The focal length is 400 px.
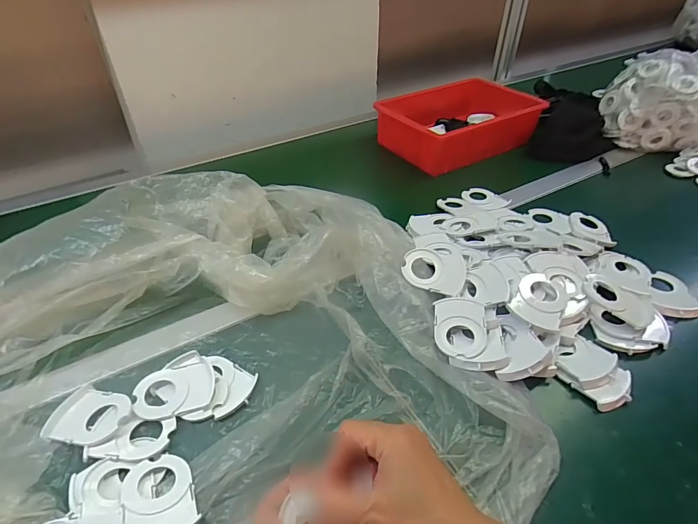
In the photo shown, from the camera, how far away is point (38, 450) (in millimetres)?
366

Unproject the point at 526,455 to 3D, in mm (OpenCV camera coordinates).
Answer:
(157, 171, 363)

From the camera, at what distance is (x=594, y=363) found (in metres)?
0.423

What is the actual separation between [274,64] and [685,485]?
1198 millimetres

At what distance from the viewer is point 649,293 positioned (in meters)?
0.494

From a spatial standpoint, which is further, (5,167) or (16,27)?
(5,167)

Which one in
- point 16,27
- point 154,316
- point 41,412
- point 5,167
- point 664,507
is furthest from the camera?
point 5,167

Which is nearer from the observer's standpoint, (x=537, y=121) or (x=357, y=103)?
(x=537, y=121)

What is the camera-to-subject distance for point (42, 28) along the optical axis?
124.0 centimetres

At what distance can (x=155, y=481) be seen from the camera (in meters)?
0.344

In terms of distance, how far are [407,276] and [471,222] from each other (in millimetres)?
166

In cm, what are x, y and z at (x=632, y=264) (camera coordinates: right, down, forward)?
(36.8, 0.3, 53.7)

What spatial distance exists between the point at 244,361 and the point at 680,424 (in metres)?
0.432

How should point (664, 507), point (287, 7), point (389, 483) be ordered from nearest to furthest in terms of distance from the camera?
point (389, 483), point (664, 507), point (287, 7)

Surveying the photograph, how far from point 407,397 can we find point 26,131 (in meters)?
1.646

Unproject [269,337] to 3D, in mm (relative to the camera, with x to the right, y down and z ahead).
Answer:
(-94, 88, 469)

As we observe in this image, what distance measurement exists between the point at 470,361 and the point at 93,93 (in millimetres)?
1598

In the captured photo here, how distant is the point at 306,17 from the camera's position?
3.675ft

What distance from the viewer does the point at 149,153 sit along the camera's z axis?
3.490ft

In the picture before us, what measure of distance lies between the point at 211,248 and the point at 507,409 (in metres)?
0.362

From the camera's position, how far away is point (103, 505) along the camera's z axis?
0.317 metres

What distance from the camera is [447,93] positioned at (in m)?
0.884

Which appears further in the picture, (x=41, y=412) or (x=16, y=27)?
(x=16, y=27)
